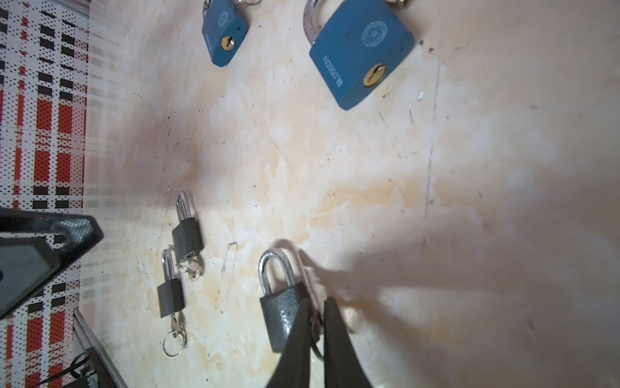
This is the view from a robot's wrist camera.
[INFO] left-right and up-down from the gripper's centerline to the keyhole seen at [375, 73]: right 0.03 m; up 0.09 m
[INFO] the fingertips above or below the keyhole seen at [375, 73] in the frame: below
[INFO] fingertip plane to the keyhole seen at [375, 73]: 0.04 m
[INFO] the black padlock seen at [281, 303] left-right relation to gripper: left
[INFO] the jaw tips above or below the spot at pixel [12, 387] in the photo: above
